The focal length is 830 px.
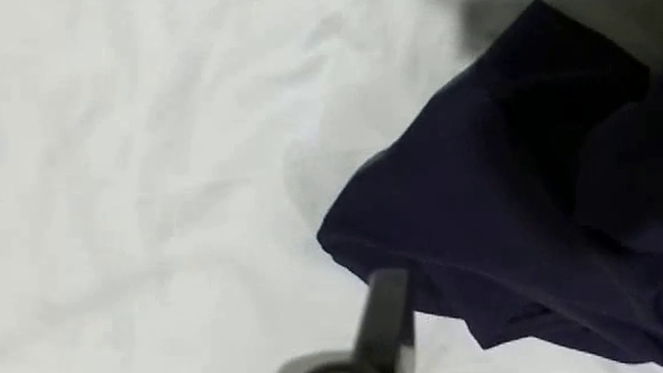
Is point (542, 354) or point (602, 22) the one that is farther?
point (542, 354)

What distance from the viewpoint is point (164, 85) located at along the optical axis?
464 millimetres

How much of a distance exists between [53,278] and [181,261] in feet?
0.257

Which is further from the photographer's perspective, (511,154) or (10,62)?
(10,62)

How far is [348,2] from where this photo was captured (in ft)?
1.402

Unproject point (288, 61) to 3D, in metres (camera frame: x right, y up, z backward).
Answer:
(-0.021, 0.064, -0.444)

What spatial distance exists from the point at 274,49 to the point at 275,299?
144mm

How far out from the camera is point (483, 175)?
376mm

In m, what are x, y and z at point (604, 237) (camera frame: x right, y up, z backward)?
(0.117, -0.022, -0.345)

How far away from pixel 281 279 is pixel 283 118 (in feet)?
0.310

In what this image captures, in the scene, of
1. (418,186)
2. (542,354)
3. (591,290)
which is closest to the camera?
(591,290)

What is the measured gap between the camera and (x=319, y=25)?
1.425 ft

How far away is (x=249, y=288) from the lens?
49.2cm

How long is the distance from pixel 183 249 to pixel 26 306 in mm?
106

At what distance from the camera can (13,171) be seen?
50.2cm

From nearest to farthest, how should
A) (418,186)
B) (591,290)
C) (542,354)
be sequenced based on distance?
(591,290), (418,186), (542,354)

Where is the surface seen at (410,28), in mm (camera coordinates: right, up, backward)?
(41, 80, -424)

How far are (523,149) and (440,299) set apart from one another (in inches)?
3.70

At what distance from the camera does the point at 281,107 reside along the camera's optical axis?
1.487 ft

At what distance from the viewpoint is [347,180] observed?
0.457 m

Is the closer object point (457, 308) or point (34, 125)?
point (457, 308)

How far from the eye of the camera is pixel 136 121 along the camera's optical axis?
47.5 centimetres

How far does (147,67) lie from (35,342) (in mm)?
191
